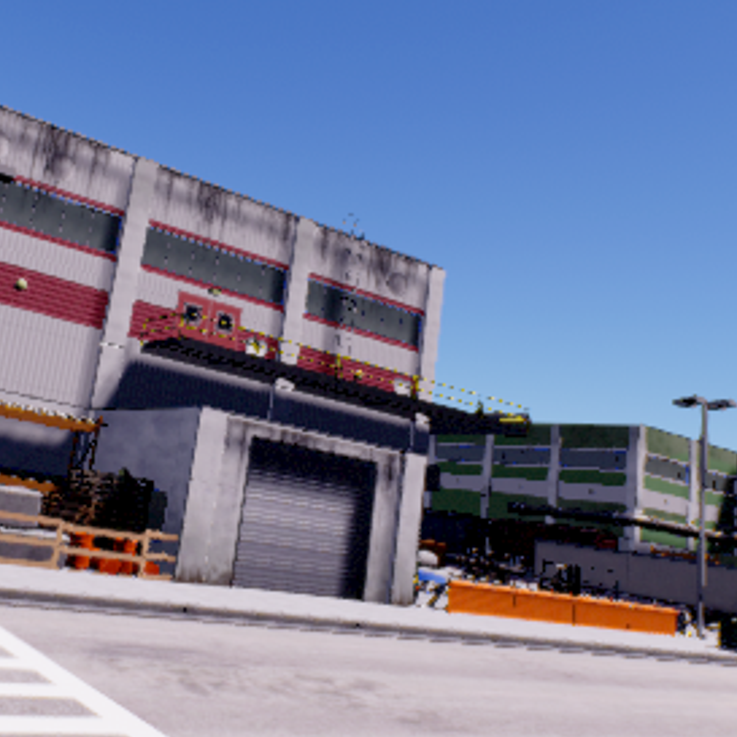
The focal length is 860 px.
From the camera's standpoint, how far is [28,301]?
29.2 meters

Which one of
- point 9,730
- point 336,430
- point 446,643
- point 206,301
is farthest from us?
point 336,430

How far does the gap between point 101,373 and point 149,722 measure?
889 inches

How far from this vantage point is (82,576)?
2101 cm

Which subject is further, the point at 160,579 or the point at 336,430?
the point at 336,430

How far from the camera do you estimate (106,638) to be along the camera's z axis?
1462 centimetres

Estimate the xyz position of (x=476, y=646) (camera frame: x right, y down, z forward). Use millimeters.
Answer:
(2493, 7150, 24056)

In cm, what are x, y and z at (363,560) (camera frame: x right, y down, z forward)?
(-47, 607, 2867)

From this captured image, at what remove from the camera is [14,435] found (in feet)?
94.3

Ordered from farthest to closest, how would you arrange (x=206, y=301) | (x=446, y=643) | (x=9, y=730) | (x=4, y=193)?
1. (x=206, y=301)
2. (x=4, y=193)
3. (x=446, y=643)
4. (x=9, y=730)

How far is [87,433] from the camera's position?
99.6 ft

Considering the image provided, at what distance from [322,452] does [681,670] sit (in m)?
11.7

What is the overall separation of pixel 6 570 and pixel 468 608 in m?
17.0

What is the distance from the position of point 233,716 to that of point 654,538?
77716 mm

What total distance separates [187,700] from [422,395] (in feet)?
101

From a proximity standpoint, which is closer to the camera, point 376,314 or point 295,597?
point 295,597

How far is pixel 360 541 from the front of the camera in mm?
28880

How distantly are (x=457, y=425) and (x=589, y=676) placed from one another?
68.7ft

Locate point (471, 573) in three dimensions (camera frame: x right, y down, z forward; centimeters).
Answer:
(726, 1611, 7313)

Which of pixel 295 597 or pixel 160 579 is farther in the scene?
pixel 295 597

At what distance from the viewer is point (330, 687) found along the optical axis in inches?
561

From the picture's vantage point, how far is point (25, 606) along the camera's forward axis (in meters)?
16.2

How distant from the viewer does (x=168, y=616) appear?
60.1 ft
